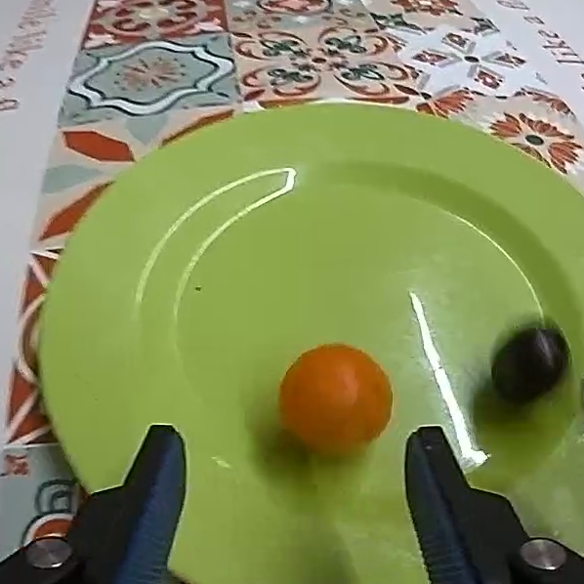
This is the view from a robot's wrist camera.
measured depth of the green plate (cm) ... 23.4
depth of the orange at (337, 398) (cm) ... 15.6
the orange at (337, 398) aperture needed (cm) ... 3.0
